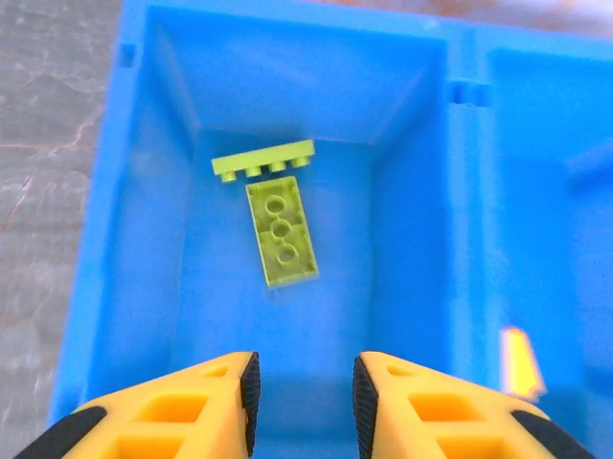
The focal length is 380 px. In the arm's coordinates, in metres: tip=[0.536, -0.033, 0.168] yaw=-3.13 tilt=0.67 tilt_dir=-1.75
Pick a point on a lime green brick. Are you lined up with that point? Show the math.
Lime green brick: at (280, 220)
Spot straight below the gripper: (274, 333)
Gap right in the image ≈ 0.003 m
Gap up in the image ≈ 0.068 m
Image right, in the arm's axes = (cos(yaw), sin(yaw)) = (cos(-3.13), sin(-3.13)) = (-1.000, -0.012)
Image up, in the arm's axes = (-sin(yaw), cos(yaw)) = (0.012, -1.000)
Move = gap right × image right + gap up × image up = 0.003 × (-1.000, -0.012) + 0.068 × (0.012, -1.000) = (-0.002, -0.068) m
Target = tip + move = (0.536, -0.033) + (-0.002, -0.068) = (0.534, -0.101) m
Distance to move = √((-0.002)² + (-0.068)²) = 0.068 m
Lined up (within 0.02 m)? 0.068 ≥ 0.02, so no
